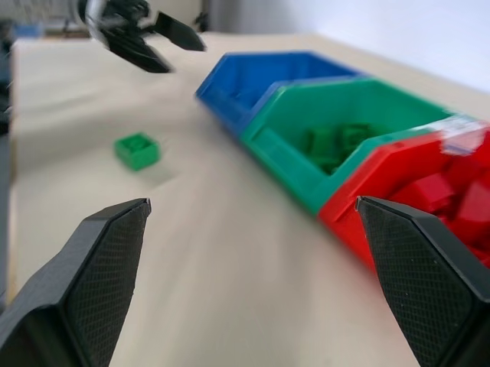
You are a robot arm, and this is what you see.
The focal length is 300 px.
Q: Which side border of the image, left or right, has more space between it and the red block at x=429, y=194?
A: Left
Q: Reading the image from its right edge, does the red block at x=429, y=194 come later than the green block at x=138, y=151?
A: No
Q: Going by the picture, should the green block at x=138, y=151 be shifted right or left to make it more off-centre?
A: Left
